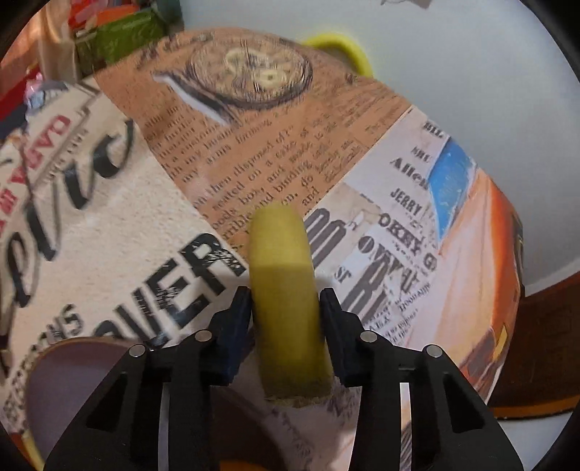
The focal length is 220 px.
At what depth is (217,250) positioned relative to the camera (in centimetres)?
15.3

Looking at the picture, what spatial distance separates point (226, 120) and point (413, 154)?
0.21 m

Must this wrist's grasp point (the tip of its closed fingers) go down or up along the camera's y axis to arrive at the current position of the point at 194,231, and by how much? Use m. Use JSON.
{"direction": "up", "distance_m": 0.043}

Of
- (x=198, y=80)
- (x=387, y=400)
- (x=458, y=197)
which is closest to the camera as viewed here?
(x=387, y=400)

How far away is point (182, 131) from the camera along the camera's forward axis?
17.0cm

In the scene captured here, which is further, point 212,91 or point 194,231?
point 212,91

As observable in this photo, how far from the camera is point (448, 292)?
0.16 meters

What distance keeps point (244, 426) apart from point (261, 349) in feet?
0.21

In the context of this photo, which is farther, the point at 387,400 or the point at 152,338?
the point at 152,338

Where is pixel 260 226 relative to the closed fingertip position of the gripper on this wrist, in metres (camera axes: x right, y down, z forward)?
(-0.015, -0.045, 0.009)

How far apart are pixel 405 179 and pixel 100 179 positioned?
0.29m

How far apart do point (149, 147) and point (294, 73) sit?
0.19m

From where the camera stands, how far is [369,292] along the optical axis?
0.526 feet

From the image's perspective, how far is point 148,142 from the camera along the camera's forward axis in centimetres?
15.4

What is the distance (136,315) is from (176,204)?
0.289 feet

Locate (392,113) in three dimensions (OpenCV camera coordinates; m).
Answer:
(0.148, -0.172, 0.243)

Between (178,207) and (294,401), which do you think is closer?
(294,401)

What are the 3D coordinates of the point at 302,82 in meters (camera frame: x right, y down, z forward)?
(0.024, -0.190, 0.222)

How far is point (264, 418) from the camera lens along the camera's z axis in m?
0.11

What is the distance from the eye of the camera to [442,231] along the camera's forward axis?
0.18m

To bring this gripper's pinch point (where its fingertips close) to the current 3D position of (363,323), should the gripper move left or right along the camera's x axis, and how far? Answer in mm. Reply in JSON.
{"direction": "right", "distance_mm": 58}

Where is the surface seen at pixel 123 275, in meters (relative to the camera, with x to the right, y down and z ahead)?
(-0.114, 0.025, 0.129)

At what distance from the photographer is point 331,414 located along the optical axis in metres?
0.12

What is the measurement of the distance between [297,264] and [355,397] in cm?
10.9

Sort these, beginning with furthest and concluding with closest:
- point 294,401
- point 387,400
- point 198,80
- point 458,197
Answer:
point 458,197
point 198,80
point 294,401
point 387,400

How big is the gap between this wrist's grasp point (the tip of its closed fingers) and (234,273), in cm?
4.2

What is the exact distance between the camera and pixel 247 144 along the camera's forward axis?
7.42 inches
